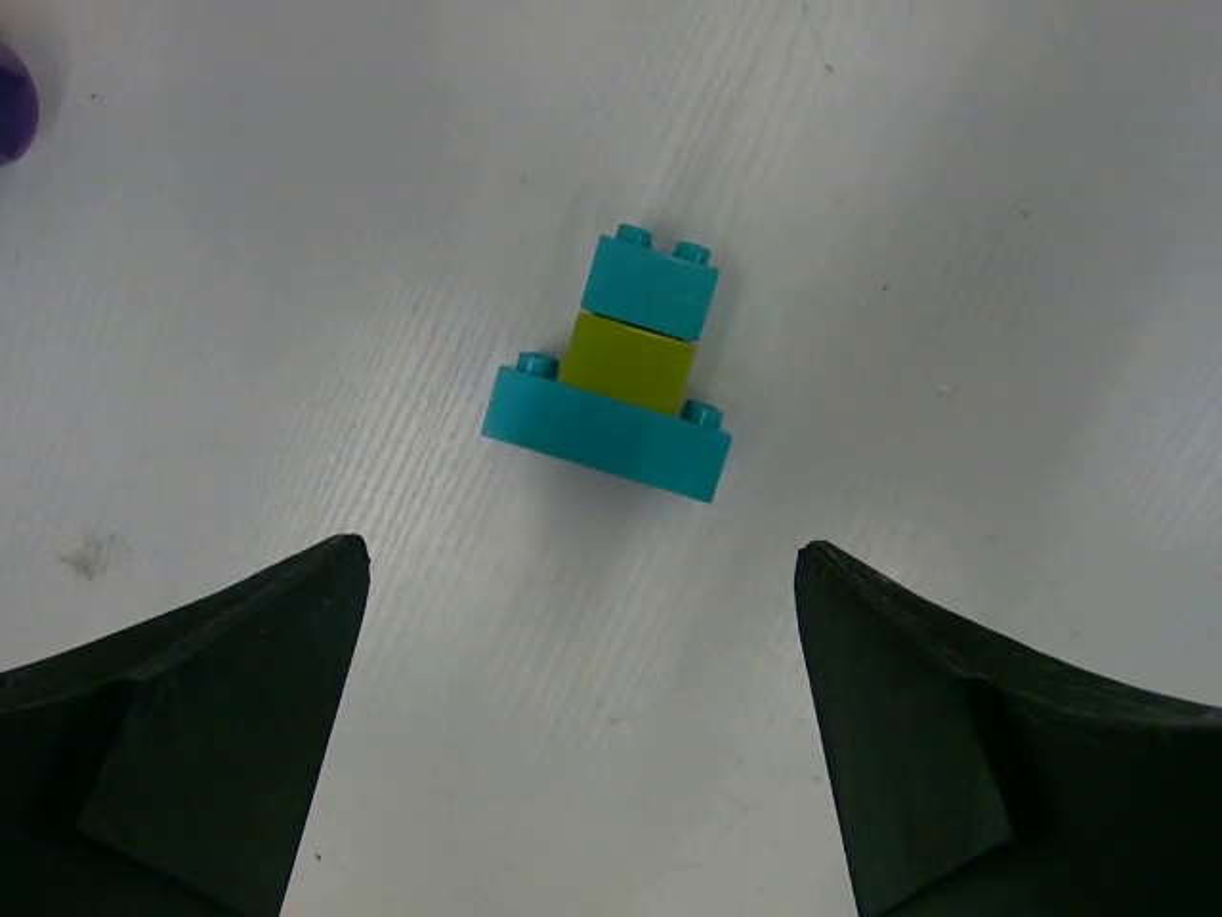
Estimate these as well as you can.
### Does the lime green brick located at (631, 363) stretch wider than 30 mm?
No

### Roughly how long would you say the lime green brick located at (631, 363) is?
31 mm

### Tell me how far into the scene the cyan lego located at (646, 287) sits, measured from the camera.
189 mm

